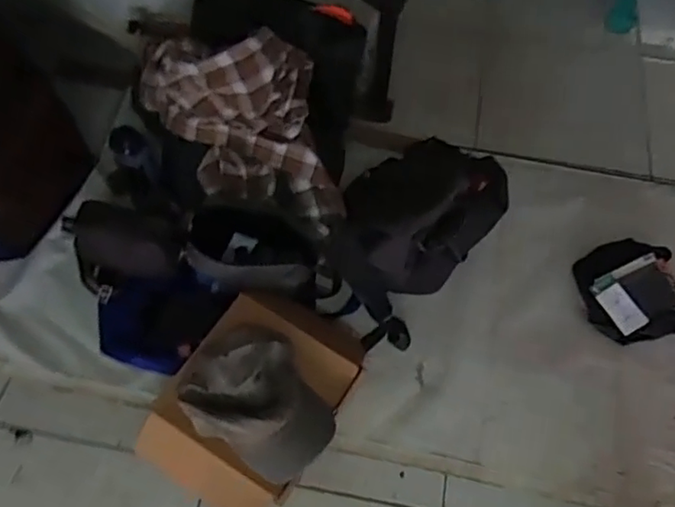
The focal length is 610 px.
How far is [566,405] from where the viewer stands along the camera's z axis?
113.3 centimetres

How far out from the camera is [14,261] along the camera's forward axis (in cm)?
122.4

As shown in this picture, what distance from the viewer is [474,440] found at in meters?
1.10

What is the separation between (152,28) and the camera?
1.32 meters

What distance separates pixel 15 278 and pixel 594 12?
148.1 cm

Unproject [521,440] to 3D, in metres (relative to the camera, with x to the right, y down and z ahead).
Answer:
(0.331, 0.337, 1.101)

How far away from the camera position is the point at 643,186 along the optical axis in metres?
1.39

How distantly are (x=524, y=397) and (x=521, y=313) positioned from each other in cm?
17.9

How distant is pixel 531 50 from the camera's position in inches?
63.05

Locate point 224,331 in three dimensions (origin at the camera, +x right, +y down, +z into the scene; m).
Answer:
(-0.189, 0.130, 1.029)

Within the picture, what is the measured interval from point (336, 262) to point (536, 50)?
2.873 feet

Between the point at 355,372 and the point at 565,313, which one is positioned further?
the point at 565,313

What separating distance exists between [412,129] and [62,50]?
3.057 ft

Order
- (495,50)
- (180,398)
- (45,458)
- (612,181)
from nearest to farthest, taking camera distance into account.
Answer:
1. (180,398)
2. (45,458)
3. (612,181)
4. (495,50)

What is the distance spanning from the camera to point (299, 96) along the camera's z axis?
48.15 inches

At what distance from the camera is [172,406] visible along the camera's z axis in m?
1.00

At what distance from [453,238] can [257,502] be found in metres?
0.56

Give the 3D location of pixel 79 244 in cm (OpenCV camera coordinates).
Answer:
(-49.0, -1.7, 116.5)

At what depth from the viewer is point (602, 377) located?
1.17 m

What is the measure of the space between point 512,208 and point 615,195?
241mm

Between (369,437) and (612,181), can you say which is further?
(612,181)

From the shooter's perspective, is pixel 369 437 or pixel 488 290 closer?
pixel 369 437

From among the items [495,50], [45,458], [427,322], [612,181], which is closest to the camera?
[45,458]
